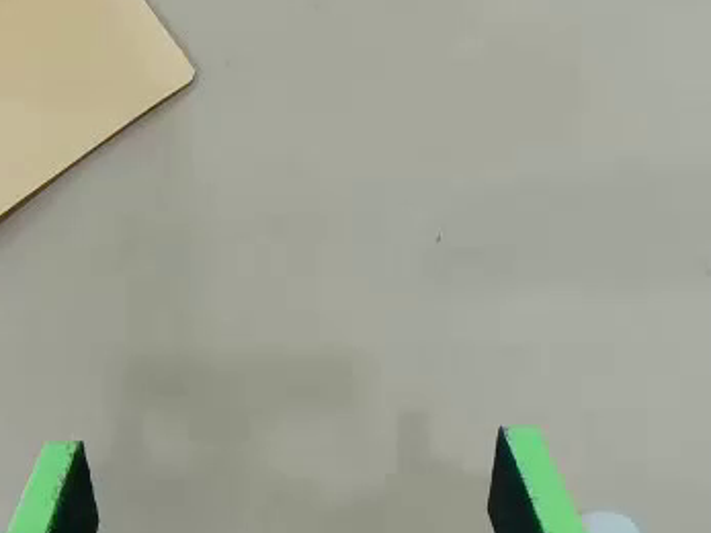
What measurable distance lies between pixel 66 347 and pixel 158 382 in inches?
1.45

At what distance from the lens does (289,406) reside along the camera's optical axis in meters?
0.246

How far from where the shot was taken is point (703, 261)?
24.7cm

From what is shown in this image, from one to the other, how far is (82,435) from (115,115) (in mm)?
117

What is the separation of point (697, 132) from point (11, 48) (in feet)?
0.867

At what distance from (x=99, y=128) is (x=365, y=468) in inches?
6.04

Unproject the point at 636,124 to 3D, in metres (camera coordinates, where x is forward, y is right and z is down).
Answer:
(0.252, 0.102, -0.049)

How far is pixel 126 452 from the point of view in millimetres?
246

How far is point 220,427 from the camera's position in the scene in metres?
0.246

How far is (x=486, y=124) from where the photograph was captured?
254 millimetres

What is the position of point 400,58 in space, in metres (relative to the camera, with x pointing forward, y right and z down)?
(0.257, 0.017, -0.073)

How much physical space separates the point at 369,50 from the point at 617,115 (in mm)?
93

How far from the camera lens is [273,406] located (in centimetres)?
24.6

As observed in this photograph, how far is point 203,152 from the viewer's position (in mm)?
256

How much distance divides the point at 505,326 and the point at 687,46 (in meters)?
0.127

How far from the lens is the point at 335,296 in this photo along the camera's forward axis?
0.818 feet

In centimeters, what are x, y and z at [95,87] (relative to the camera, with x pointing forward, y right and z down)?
(25.8, -9.6, -6.6)

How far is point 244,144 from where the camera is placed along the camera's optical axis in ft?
0.838
